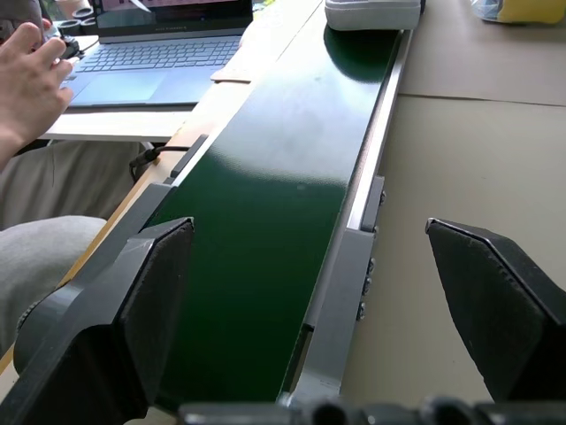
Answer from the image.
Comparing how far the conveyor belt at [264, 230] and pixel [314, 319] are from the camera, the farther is the conveyor belt at [264, 230].
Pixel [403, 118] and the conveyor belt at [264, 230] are 21.4 cm apart.
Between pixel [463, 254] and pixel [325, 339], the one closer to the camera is pixel [463, 254].
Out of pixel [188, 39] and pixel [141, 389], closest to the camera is pixel [141, 389].
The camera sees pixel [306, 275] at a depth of 13.4 cm.
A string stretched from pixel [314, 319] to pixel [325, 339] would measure 1.0 cm.
